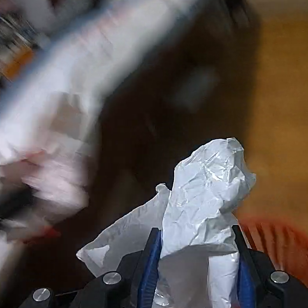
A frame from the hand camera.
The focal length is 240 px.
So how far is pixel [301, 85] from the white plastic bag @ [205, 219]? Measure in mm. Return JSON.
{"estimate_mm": 947}

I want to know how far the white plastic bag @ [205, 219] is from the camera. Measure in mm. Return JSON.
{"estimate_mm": 103}

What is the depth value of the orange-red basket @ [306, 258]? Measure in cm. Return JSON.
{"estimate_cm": 31}

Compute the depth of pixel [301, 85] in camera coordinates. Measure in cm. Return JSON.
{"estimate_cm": 80}

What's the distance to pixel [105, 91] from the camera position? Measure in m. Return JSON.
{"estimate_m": 0.46}

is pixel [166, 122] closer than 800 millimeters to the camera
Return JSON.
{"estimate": false}

